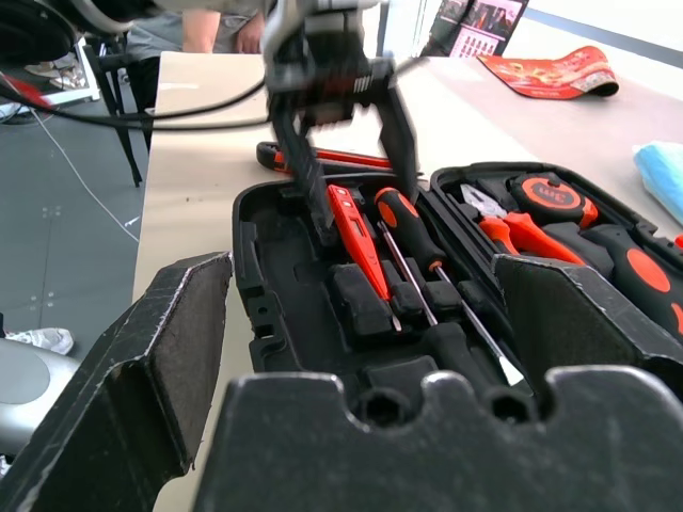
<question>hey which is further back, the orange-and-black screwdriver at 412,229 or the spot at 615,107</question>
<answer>spot at 615,107</answer>
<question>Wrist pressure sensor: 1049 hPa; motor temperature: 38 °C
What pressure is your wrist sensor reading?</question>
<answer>1049 hPa</answer>
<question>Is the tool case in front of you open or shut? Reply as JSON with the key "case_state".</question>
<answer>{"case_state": "open"}</answer>
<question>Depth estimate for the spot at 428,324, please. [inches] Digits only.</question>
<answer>9.1</answer>
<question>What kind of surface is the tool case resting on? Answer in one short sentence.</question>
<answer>It is resting on a light beige tabletop.</answer>
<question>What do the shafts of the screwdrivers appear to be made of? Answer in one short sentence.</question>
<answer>They appear to be made of shiny metal.</answer>
